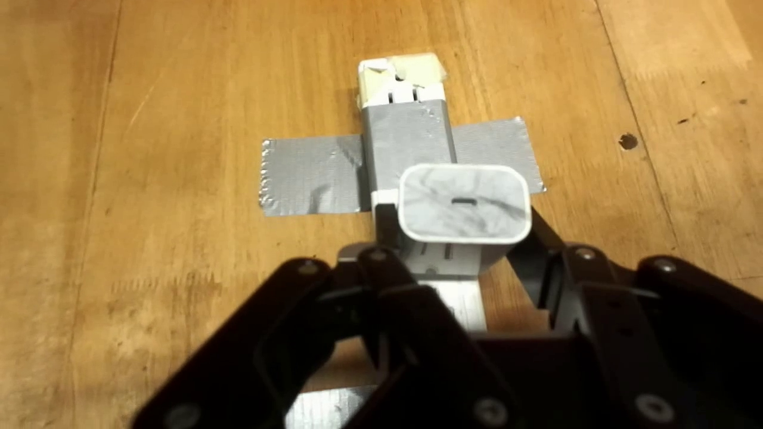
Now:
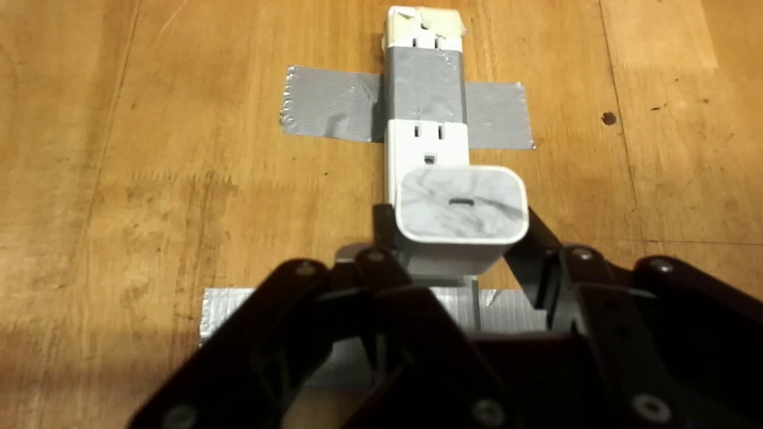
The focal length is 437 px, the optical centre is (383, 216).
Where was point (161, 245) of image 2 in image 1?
[146, 362]
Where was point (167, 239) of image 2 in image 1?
[153, 355]
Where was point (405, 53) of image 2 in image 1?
[381, 113]
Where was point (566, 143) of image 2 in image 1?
[582, 179]
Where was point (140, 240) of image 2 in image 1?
[125, 360]
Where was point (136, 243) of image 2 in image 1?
[121, 364]
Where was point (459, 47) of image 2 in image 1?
[440, 95]
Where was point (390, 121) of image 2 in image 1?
[373, 191]
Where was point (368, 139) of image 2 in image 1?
[356, 209]
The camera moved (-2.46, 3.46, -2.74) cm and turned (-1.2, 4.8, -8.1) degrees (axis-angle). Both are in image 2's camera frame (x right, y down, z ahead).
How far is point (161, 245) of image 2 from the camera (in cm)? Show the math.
Match in image 1: (146, 362)
Lens distortion: small
Without the rotation = (146, 362) rotated by (1.2, -4.8, 8.1) degrees = (79, 320)
Disparity in x = 79 - 161 = -82 px
Pixels from centre = 79 - 383 = -304 px
Depth = (focal length * move right - pixels from centre * move ahead) / disparity = (437 * (-2.46) - (-304) * (-2.74)) / (-82) = (-1075.02 - 832.96) / (-82) = -1907.98 / (-82) = 23.3 cm
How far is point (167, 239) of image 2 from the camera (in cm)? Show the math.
Match in image 1: (153, 355)
Lens distortion: small
Without the rotation = (153, 355) rotated by (1.2, -4.8, 8.1) degrees = (88, 314)
Disparity in x = 88 - 167 = -79 px
Pixels from centre = 88 - 383 = -295 px
Depth = (focal length * move right - pixels from centre * move ahead) / disparity = (437 * (-2.46) - (-295) * (-2.74)) / (-79) = (-1075.02 - 808.3) / (-79) = -1883.32 / (-79) = 23.8 cm
